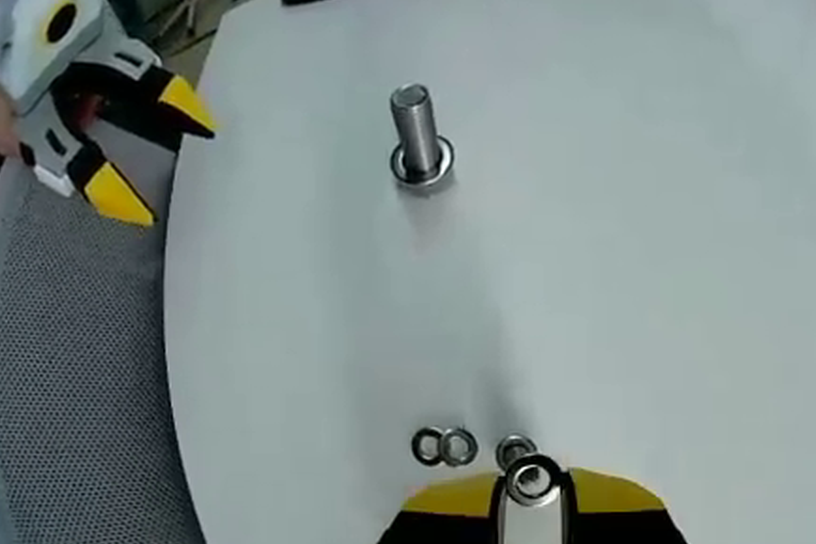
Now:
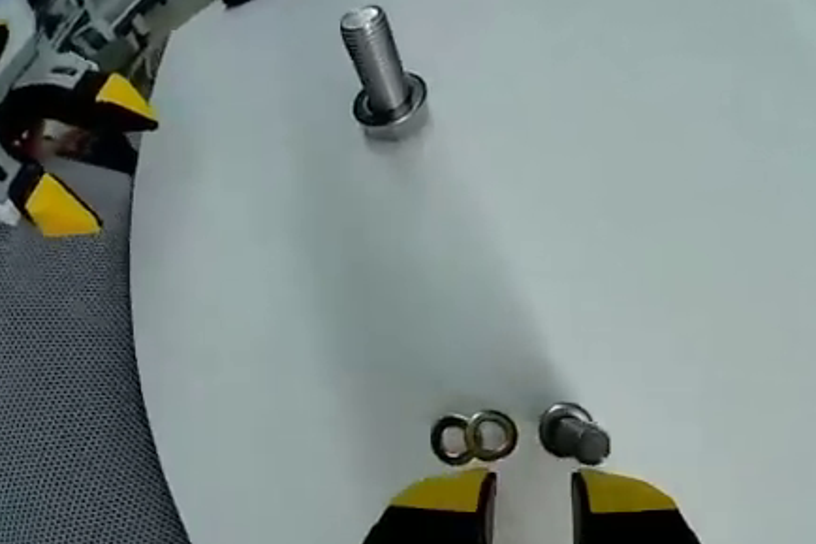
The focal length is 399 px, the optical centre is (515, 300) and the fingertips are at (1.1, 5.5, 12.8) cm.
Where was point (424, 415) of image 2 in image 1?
[408, 424]
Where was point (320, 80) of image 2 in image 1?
[362, 114]
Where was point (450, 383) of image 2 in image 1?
[433, 403]
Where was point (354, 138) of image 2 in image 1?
[386, 182]
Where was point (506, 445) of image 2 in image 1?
[468, 456]
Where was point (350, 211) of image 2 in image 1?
[375, 250]
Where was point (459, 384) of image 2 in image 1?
[440, 405]
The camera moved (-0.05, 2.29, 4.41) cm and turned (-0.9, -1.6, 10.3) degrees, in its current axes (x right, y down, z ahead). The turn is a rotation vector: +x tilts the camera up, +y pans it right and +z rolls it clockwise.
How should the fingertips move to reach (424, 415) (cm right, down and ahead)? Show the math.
In image 1: (408, 424)
Lens distortion: too large to triangulate
Depth ≈ 14.5 cm
Right of the camera ≈ -3.5 cm
Down from the camera ≈ 4.4 cm
From the fingertips = (right, down, depth) - fingertips = (-3.5, 4.4, 14.5) - (1.1, 5.5, 12.8) = (-4.6, -1.1, 1.7) cm
Between the fingers? no
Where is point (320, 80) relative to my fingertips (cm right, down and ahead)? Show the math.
In image 1: (362, 114)
Lens distortion: too large to triangulate
Depth ≈ 19.4 cm
Right of the camera ≈ -11.9 cm
Down from the camera ≈ -13.4 cm
From the fingertips = (right, down, depth) - fingertips = (-11.9, -13.4, 19.4) - (1.1, 5.5, 12.8) = (-13.0, -18.9, 6.6) cm
Between the fingers? no
